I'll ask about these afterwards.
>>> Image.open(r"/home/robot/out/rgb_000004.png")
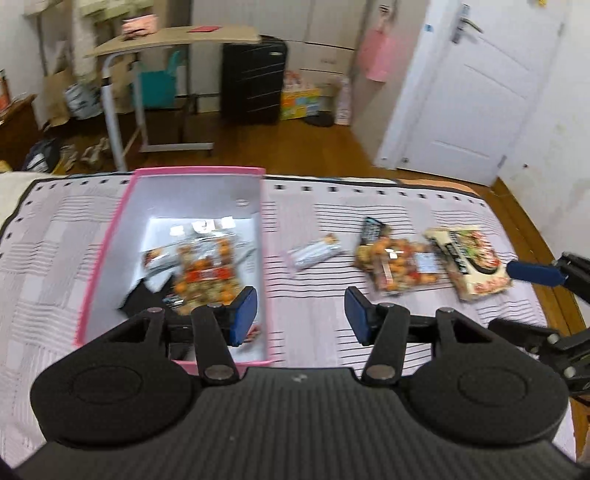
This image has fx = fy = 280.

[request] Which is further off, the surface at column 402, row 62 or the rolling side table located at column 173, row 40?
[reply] Out of the surface at column 402, row 62 and the rolling side table located at column 173, row 40, the one further from the camera is the surface at column 402, row 62.
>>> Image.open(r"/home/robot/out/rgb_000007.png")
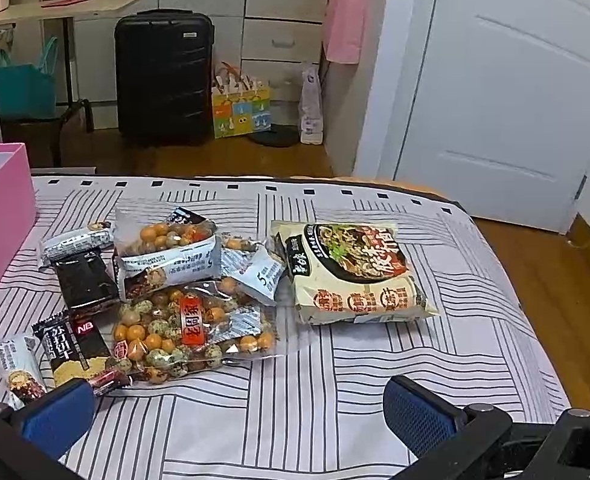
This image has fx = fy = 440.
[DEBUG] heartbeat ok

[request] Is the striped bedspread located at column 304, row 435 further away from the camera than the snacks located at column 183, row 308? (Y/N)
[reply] N
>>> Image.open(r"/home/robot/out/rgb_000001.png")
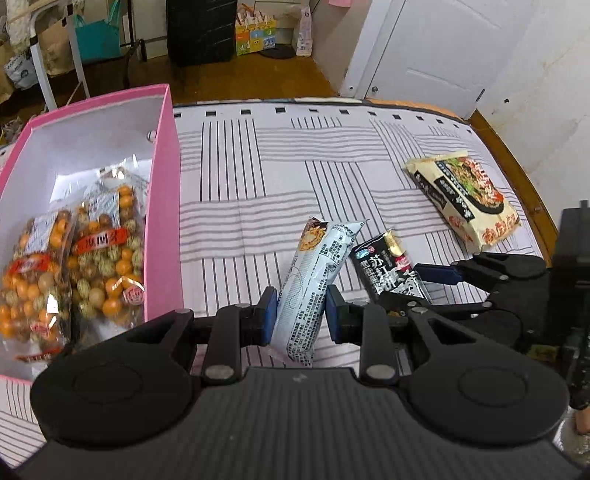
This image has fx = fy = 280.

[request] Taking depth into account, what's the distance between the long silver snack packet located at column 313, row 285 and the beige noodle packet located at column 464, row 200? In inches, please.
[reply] The 3D distance between the long silver snack packet located at column 313, row 285 and the beige noodle packet located at column 464, row 200 comes to 11.6 in.
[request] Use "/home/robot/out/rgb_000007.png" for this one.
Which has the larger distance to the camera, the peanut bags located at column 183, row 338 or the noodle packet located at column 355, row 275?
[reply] Out of the peanut bags located at column 183, row 338 and the noodle packet located at column 355, row 275, the one further from the camera is the noodle packet.
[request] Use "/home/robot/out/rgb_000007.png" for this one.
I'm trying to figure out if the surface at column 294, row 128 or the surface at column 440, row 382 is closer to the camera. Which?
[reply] Of the surface at column 294, row 128 and the surface at column 440, row 382, the lower depth value goes to the surface at column 440, row 382.
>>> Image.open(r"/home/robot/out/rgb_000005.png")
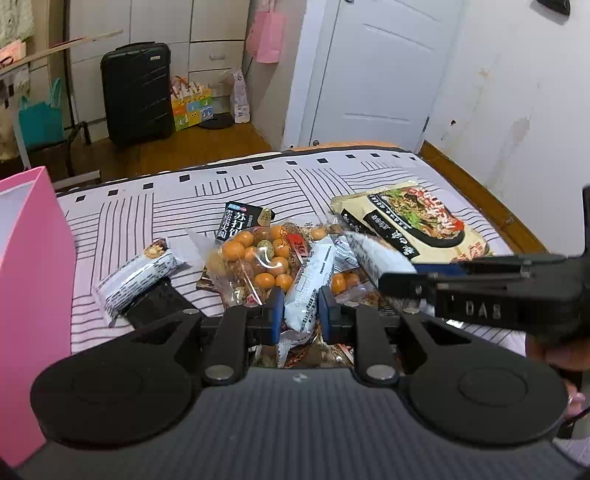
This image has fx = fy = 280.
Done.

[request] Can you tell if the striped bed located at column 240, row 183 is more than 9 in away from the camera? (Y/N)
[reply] Y
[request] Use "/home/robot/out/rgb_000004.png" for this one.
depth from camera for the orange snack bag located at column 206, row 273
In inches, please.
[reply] The range from the camera to the orange snack bag located at column 206, row 273 is 13.9 in.
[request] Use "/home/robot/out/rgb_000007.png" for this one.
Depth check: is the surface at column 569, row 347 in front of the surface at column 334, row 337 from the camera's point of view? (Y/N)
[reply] N
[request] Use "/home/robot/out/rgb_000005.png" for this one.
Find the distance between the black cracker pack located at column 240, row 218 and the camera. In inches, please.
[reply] The camera is separated from the black cracker pack located at column 240, row 218 by 12.1 in.
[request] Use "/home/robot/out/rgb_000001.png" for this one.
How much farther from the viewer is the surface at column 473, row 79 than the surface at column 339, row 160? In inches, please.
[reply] Depth-wise, the surface at column 473, row 79 exceeds the surface at column 339, row 160 by 34.0 in.
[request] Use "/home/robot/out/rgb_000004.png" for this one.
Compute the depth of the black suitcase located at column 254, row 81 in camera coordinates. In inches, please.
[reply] The black suitcase located at column 254, row 81 has a depth from the camera of 53.7 in.
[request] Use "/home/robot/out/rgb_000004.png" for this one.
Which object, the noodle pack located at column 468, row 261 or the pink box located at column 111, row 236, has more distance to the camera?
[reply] Between the noodle pack located at column 468, row 261 and the pink box located at column 111, row 236, the more distant from the lens is the noodle pack.
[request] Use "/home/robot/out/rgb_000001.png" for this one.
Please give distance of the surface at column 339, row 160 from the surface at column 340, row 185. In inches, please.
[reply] The estimated distance from the surface at column 340, row 185 to the surface at column 339, row 160 is 1.9 in.
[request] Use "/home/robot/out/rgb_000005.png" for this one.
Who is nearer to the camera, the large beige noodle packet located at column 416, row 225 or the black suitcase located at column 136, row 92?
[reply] When the large beige noodle packet located at column 416, row 225 and the black suitcase located at column 136, row 92 are compared by distance to the camera, the closer is the large beige noodle packet.
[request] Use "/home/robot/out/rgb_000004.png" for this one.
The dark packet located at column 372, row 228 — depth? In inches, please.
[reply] From the lens, the dark packet located at column 372, row 228 is about 19.5 in away.
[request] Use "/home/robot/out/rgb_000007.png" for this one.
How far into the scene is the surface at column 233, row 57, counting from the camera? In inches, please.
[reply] The distance between the lens and the surface at column 233, row 57 is 72.1 in.
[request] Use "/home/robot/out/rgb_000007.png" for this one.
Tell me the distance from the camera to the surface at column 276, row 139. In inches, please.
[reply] The depth of the surface at column 276, row 139 is 75.8 in.
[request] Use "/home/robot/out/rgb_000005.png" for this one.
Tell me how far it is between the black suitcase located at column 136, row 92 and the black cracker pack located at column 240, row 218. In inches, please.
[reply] Measured in 3D, the distance from the black suitcase located at column 136, row 92 to the black cracker pack located at column 240, row 218 is 49.3 in.
